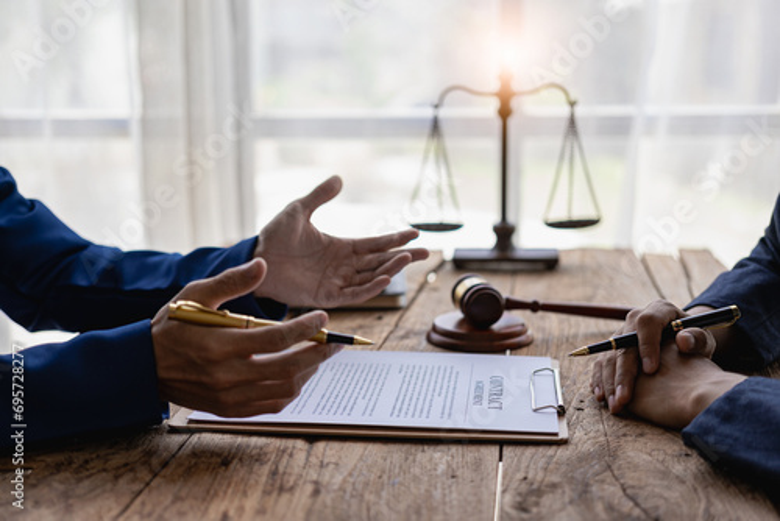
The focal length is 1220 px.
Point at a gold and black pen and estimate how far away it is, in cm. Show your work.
Position in the image: (247, 322)
Edge pixels: (169, 309), (372, 343)
Size in pixels = √((372 − 169)² + (343 − 309)²) = 206 px
Actual size ≈ 14.4 cm
Distance from the camera = focal length × actual size / size in pixels = 1220 × 14.4 / 206 = 85.3 cm
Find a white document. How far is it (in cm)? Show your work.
Position in the image: (423, 393)
Edge pixels: (189, 418), (554, 390)
Size in pixels = √((554 − 189)² + (418 − 390)²) = 366 px
Actual size ≈ 28.9 cm
Distance from the camera = focal length × actual size / size in pixels = 1220 × 28.9 / 366 = 96.3 cm
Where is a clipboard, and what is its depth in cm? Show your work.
Position in the image: (390, 429)
Edge pixels: (172, 429), (565, 420)
Size in pixels = √((565 − 172)² + (429 − 420)²) = 393 px
Actual size ≈ 28.8 cm
Distance from the camera = focal length × actual size / size in pixels = 1220 × 28.8 / 393 = 89.4 cm
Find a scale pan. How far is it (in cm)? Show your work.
Position in the image: (573, 222)
Edge pixels: (545, 223), (599, 220)
Size in pixels = √((599 − 545)² + (223 − 220)²) = 54 px
Actual size ≈ 6.6 cm
Distance from the camera = focal length × actual size / size in pixels = 1220 × 6.6 / 54 = 149.1 cm
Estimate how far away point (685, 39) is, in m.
1.946
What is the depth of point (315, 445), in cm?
87.8
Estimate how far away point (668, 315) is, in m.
0.985
